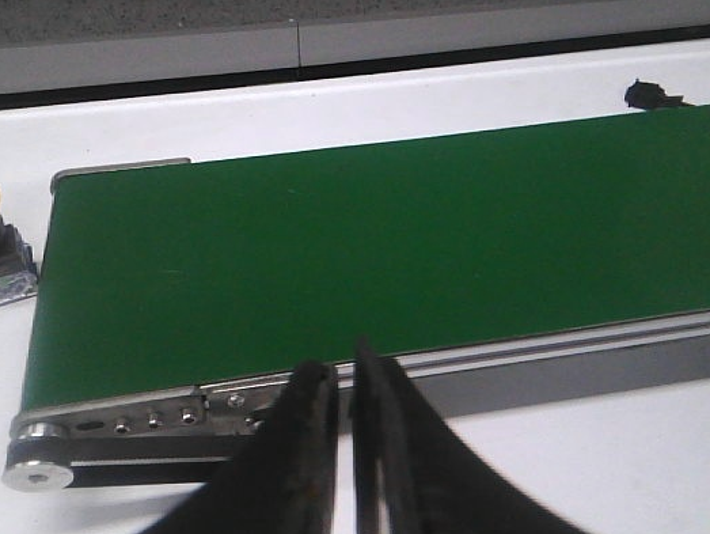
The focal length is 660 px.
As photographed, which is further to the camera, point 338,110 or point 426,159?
point 338,110

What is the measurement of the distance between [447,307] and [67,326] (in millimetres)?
184

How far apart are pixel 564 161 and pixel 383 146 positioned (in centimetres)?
10.7

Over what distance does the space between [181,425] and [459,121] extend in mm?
337

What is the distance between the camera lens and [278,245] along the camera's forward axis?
1.158 feet

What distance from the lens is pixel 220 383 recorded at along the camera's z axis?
0.982 feet

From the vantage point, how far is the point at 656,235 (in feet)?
1.184

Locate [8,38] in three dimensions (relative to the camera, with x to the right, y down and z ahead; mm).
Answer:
(-255, -168, 485)

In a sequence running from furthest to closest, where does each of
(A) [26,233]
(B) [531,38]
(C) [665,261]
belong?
(B) [531,38]
(A) [26,233]
(C) [665,261]

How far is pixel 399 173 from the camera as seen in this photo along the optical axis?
0.389 metres

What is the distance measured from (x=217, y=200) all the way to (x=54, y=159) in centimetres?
19.3

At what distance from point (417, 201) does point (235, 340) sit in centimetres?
13.1

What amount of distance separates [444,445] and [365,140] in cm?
44.4

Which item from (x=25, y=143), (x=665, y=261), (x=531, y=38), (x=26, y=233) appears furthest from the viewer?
(x=531, y=38)

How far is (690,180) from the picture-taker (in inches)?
15.24

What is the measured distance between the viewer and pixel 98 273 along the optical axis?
0.339 m

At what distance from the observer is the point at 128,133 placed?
1.680 feet

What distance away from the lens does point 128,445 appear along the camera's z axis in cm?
29.1

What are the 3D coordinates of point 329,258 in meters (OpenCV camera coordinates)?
(-0.014, -0.004, 0.348)

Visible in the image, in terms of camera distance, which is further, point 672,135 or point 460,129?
point 460,129

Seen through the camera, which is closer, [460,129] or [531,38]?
[460,129]

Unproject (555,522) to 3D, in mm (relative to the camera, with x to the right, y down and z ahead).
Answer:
(20, 25, 68)

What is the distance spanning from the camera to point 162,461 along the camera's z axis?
29.1cm
